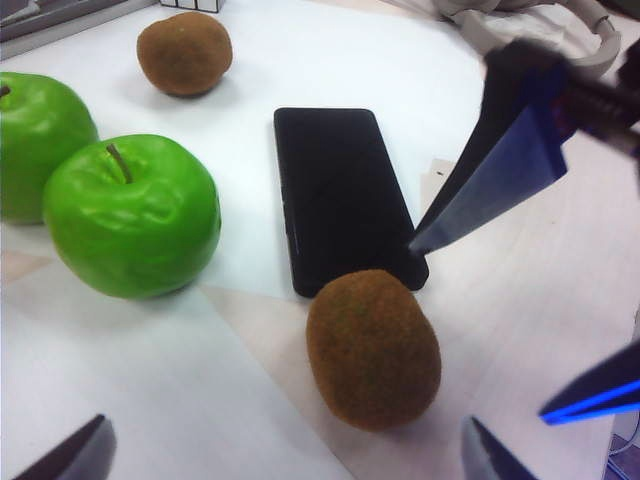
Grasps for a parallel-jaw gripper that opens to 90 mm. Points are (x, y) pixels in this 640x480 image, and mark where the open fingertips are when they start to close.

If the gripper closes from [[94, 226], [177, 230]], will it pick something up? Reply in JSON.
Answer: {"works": false, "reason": "too_narrow"}

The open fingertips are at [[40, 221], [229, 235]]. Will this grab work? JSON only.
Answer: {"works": true}

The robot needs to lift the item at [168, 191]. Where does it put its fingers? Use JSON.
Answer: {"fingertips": [[38, 245], [230, 200]]}

